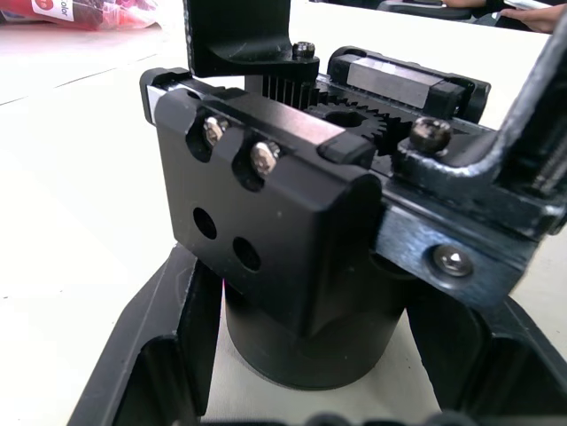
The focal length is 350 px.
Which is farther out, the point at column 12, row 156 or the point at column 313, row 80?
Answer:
That's the point at column 12, row 156.
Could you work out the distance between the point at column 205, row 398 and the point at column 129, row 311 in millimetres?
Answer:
Just about 24 mm.
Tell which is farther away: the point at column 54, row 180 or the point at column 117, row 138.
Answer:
Looks like the point at column 117, row 138.
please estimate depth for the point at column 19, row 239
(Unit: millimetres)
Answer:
That's 116 mm.
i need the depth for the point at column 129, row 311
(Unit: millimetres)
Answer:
Roughly 60 mm from the viewpoint.
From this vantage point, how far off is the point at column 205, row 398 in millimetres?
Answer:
Close to 68 mm.
